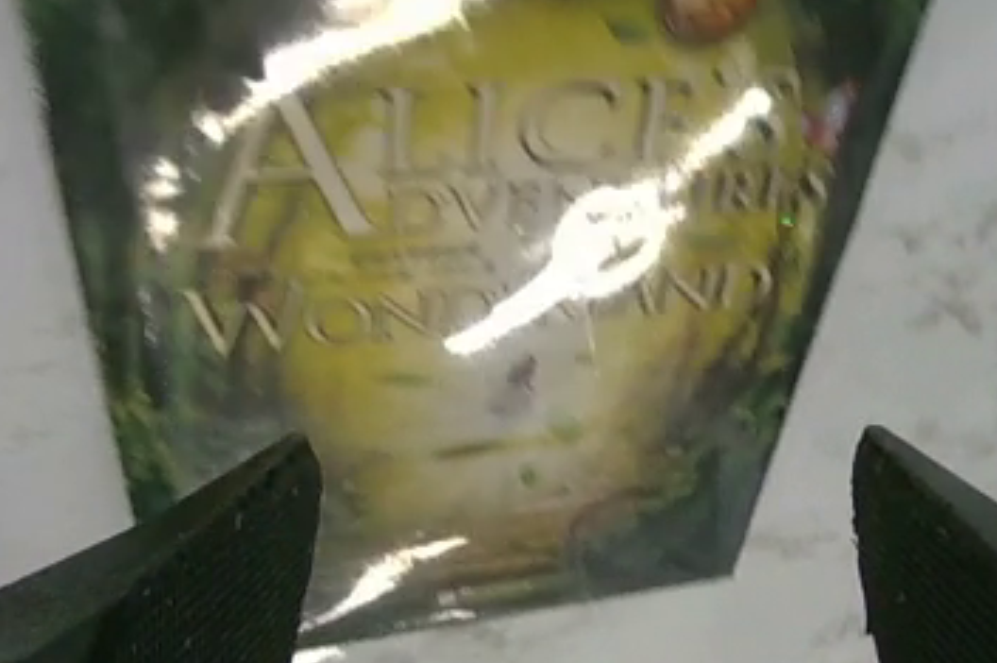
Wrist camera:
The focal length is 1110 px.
Determine how far the end effector tips are from the cover at pixel (471, 46).
A: 42 mm
B: 72 mm
C: 123 mm

B

